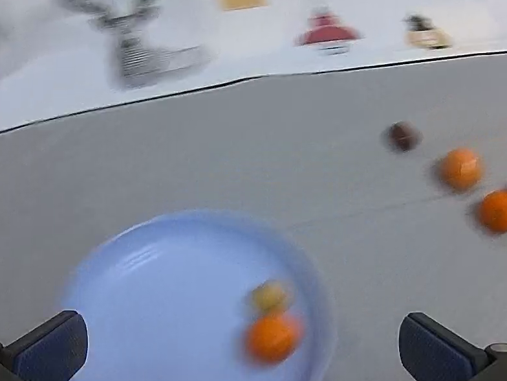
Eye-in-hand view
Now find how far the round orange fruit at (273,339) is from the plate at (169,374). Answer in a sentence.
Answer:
Between the plate at (169,374) and the round orange fruit at (273,339), the distance is 7.9 cm.
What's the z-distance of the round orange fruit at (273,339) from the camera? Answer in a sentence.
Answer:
By my estimate, the round orange fruit at (273,339) is 31.2 cm from the camera.
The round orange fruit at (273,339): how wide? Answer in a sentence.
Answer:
The true width of the round orange fruit at (273,339) is 3.8 cm.
